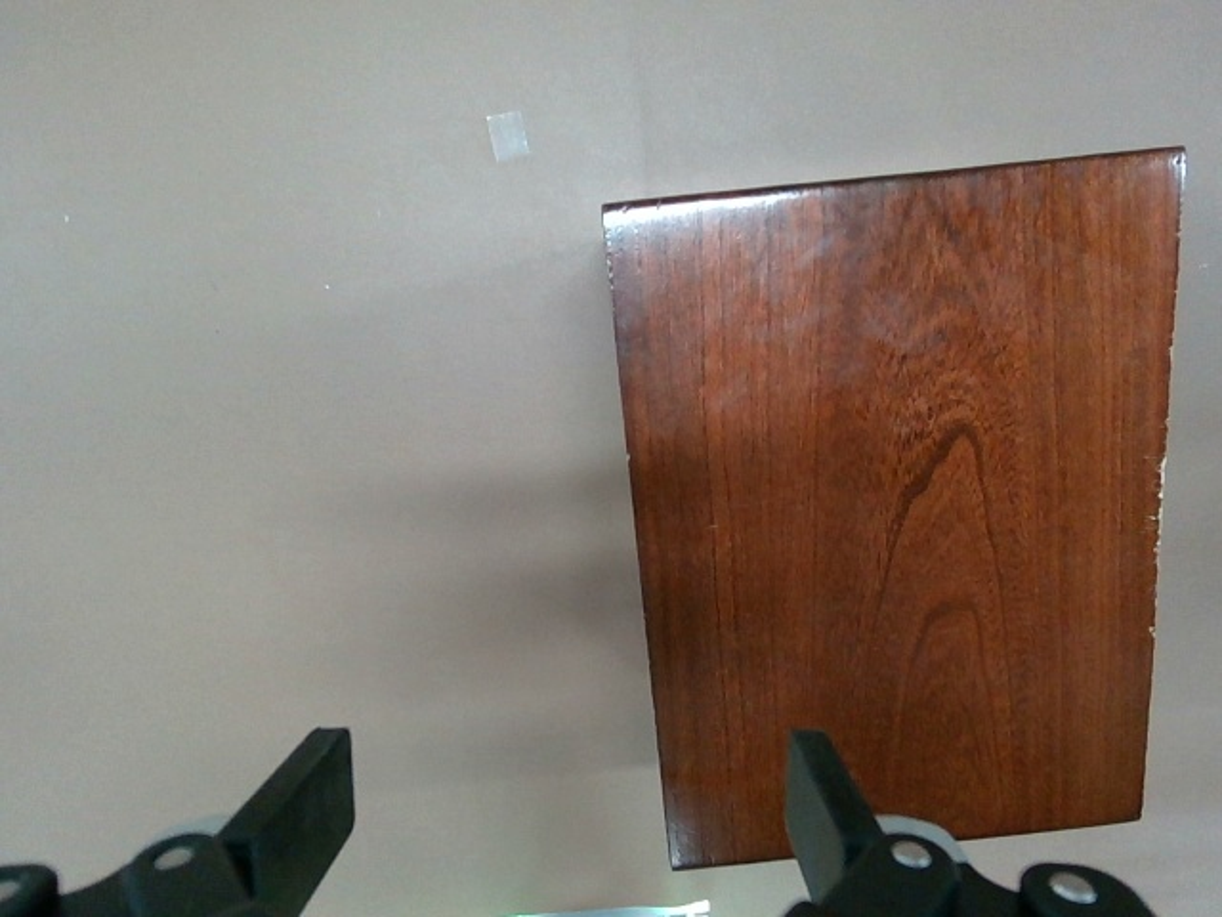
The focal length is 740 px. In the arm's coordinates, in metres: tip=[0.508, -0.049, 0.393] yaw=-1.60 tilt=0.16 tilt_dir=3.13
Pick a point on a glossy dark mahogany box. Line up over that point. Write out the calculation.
Glossy dark mahogany box: pixel (898, 497)
Where the gripper would land: (601, 418)
Gap right in the image ≈ 0.146 m
Gap up in the image ≈ -0.003 m
Image right, in the arm's axes = (cos(yaw), sin(yaw)) = (cos(-1.60), sin(-1.60)) = (-0.029, -1.000)
Image up, in the arm's axes = (-sin(yaw), cos(yaw)) = (1.000, -0.029)
Move = gap right × image right + gap up × image up = 0.146 × (-0.029, -1.000) + (-0.003) × (1.000, -0.029) = (-0.007, -0.146) m
Target = tip + move = (0.508, -0.049) + (-0.007, -0.146) = (0.501, -0.195) m
Length of the move = √((-0.007)² + (-0.146)²) = 0.146 m
Lined up before the move (within 0.02 m)? 0.146 ≥ 0.02, so no
